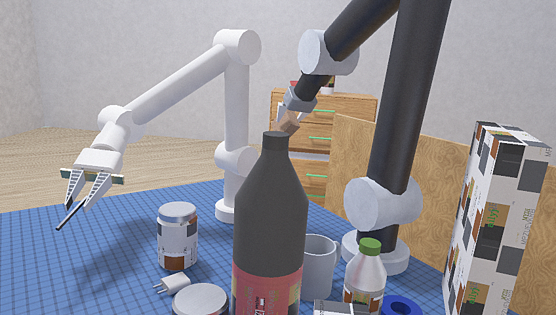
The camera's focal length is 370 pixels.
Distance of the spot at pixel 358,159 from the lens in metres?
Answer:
1.327 metres
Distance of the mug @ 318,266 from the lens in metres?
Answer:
0.603 metres
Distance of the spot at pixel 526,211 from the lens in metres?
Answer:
0.460 metres
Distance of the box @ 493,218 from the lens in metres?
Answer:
0.475 metres
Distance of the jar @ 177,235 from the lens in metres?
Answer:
0.654 metres
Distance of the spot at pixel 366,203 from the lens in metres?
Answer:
0.690 metres
